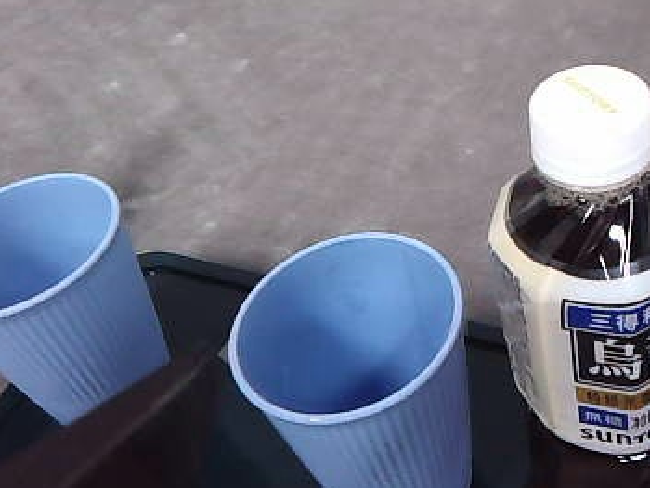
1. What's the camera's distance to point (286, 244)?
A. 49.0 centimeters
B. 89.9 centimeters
A.
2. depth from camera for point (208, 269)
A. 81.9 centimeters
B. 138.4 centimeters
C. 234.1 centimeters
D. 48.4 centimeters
D.
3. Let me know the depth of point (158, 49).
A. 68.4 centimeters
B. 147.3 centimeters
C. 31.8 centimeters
A.
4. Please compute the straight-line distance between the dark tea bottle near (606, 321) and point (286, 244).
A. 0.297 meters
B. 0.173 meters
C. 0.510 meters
A.
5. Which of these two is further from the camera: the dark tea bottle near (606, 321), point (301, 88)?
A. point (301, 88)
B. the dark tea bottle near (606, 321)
A.
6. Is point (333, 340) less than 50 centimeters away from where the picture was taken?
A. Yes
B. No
A.
